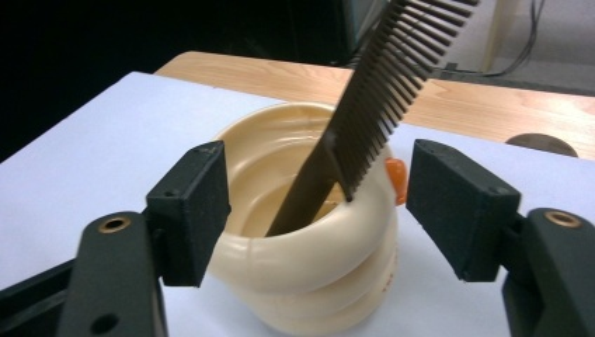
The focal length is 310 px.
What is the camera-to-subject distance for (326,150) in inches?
5.06

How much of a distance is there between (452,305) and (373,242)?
90 mm

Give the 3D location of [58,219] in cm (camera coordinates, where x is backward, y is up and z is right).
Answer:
(-29.6, -5.0, -23.4)

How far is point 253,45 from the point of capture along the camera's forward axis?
4.480ft

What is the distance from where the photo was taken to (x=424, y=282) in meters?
0.184

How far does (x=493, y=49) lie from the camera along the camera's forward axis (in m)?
1.317

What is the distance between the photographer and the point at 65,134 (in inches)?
15.93

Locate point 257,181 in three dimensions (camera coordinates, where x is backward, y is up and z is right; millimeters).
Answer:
(-192, -9, -25)

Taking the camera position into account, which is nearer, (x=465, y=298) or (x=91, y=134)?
(x=465, y=298)

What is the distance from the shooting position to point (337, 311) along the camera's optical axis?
0.510 feet

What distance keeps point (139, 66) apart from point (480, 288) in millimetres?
1222

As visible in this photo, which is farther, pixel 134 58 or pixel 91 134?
pixel 134 58

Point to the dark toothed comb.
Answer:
[365, 106]

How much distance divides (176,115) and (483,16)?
1.857 metres

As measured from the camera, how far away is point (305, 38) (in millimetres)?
1301

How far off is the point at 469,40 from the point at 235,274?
1.779 m

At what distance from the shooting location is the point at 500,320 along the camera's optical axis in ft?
0.533

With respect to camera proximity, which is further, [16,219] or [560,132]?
[16,219]
